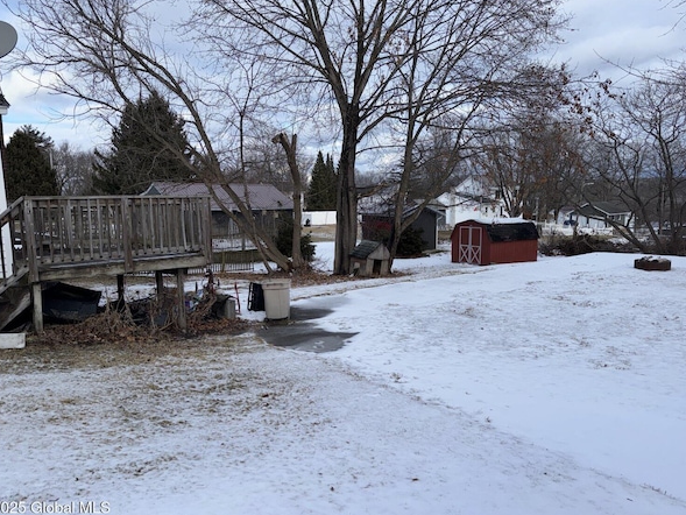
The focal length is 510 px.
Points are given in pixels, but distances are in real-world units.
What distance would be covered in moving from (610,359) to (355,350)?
3715 mm

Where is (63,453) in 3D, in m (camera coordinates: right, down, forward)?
(-2.14, 1.50, 3.94)

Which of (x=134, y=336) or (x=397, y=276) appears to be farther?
(x=397, y=276)

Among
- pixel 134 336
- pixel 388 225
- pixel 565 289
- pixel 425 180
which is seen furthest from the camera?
pixel 388 225

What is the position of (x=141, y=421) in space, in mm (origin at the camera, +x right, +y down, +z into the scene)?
(-1836, 1491, 4675)

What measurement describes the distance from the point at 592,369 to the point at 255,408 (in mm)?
4595

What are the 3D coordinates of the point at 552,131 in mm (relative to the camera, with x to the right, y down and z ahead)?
(6523, -3933, 15680)

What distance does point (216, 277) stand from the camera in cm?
1761

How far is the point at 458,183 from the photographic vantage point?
97.6ft

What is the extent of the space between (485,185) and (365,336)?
21316 mm

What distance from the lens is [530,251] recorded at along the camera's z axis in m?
25.0

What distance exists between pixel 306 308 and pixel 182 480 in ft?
23.5

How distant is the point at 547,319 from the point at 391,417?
584 cm

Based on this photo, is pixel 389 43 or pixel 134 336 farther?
pixel 389 43

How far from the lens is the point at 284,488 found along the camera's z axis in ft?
11.7

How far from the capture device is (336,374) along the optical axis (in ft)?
21.2

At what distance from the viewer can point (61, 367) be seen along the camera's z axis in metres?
6.25

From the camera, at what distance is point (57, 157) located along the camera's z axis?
61601 millimetres

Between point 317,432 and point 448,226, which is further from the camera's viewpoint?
point 448,226

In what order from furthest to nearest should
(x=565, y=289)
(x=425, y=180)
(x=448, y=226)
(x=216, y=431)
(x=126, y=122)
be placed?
(x=448, y=226) > (x=425, y=180) > (x=126, y=122) > (x=565, y=289) > (x=216, y=431)

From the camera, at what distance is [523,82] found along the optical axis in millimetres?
15060

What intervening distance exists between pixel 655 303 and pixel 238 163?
12778 mm

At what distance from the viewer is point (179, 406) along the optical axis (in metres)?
5.11
